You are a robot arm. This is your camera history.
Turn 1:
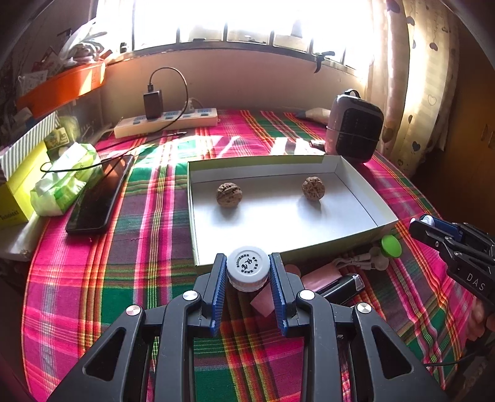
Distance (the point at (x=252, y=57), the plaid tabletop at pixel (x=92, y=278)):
62.2 centimeters
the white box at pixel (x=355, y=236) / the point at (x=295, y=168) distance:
14.5 centimeters
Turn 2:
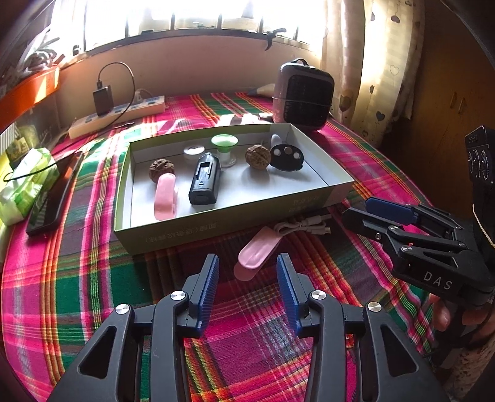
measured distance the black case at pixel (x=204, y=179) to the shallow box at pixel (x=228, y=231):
5.9 centimeters
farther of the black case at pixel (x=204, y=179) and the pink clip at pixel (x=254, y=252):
the black case
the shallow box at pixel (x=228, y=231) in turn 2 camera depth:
16.6 centimeters
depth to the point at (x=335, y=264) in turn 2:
16.1 centimeters
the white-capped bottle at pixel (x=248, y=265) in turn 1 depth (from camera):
11.0 centimeters
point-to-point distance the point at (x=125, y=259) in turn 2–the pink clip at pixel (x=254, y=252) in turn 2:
11.3 centimeters
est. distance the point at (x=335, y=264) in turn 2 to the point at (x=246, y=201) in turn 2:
11.0 centimeters
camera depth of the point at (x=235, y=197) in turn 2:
20.1 centimeters
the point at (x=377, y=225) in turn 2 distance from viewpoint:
11.8 centimeters
